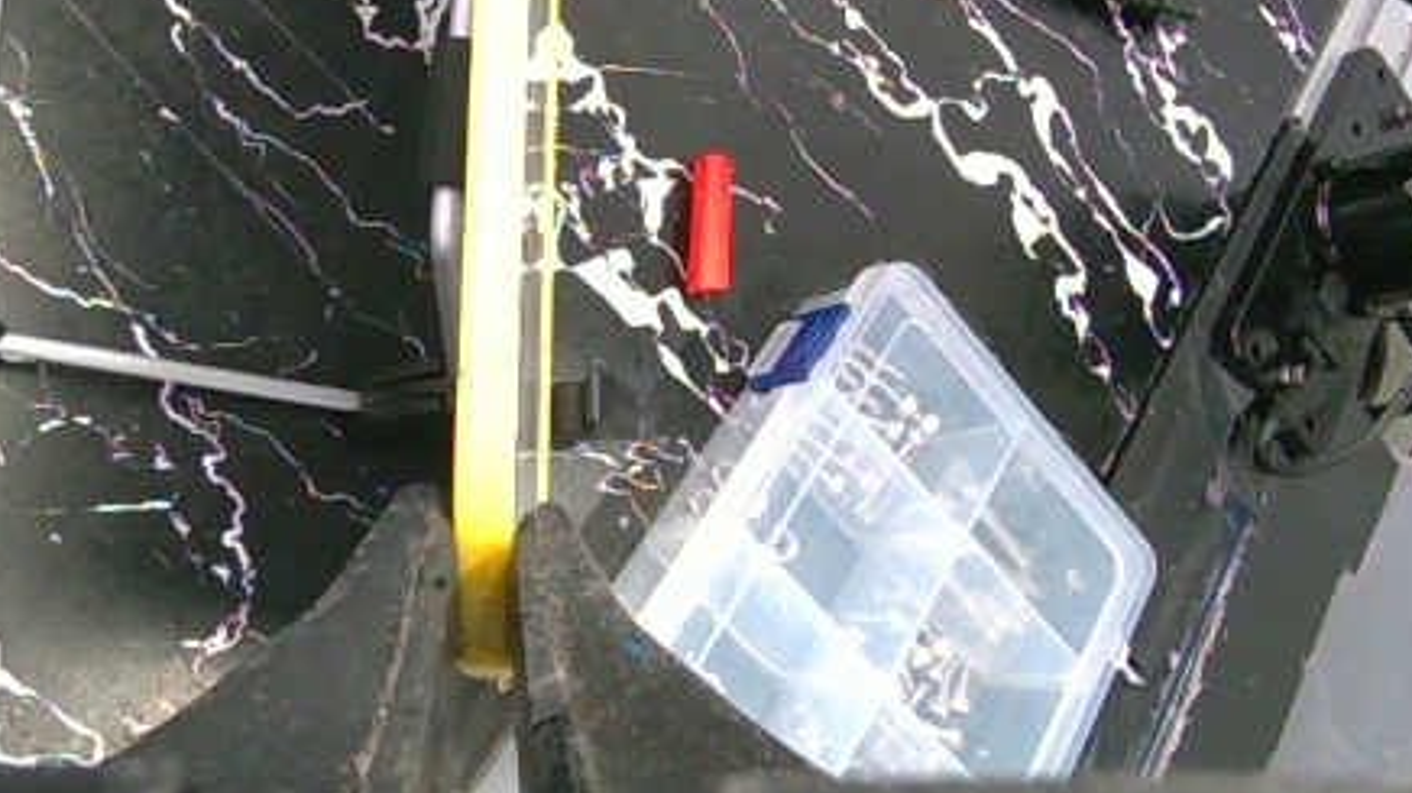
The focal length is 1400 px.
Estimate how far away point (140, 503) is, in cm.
31.6
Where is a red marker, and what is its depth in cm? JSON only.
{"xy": [714, 176], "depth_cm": 40.8}
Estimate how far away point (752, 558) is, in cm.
35.2
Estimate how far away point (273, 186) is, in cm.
34.7
